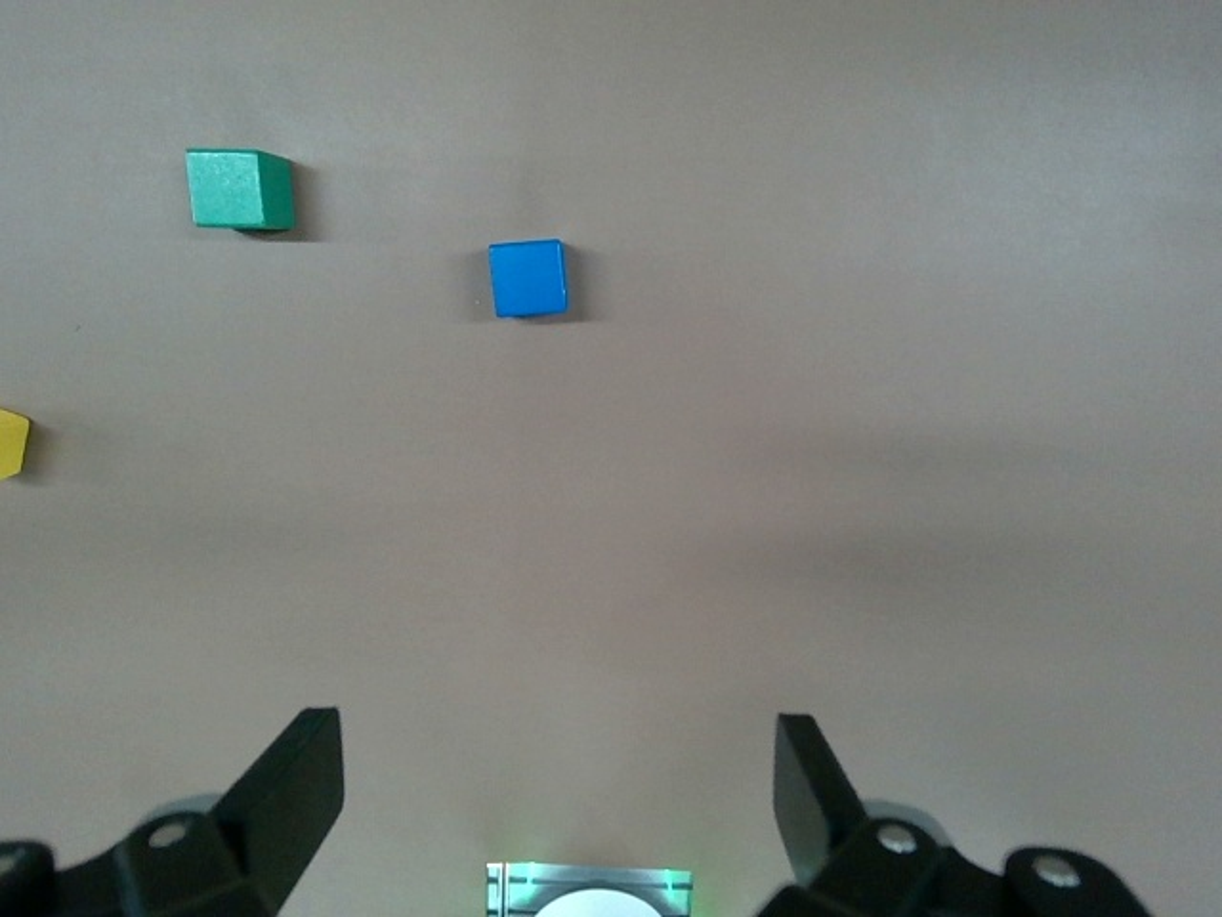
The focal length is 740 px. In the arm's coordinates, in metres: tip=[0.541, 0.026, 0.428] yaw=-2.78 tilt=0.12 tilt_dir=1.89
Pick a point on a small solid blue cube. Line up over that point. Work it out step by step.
Small solid blue cube: at (527, 268)
Spot straight below the gripper: (598, 408)
Offset right in the picture ≈ -0.045 m
Offset up in the picture ≈ 0.107 m
Picture right, in the arm's axes = (cos(yaw), sin(yaw)) = (cos(-2.78), sin(-2.78)) = (-0.935, -0.354)
Picture up, in the arm's axes = (-sin(yaw), cos(yaw)) = (0.354, -0.935)
Move = offset right × picture right + offset up × picture up = -0.045 × (-0.935, -0.354) + 0.107 × (0.354, -0.935) = (0.080, -0.084) m
Goal = tip + move = (0.541, 0.026) + (0.080, -0.084) = (0.621, -0.058) m
Distance to move = √(0.080² + (-0.084)²) = 0.116 m
Lined up before the move (within 0.02 m)? 0.116 ≥ 0.02, so no
